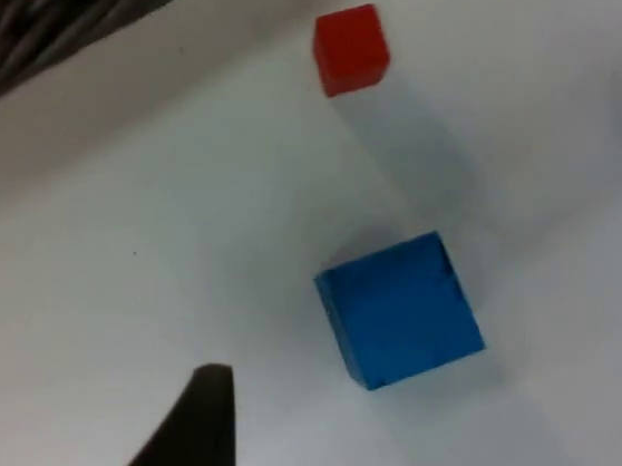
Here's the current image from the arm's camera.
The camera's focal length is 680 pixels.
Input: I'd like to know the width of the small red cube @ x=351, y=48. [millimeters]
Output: 34 mm
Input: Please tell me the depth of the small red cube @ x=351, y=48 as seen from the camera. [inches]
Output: 11.9 in
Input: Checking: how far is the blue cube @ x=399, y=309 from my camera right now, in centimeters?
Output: 26.2 cm
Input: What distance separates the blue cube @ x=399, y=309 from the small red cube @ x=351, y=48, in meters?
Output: 0.118 m
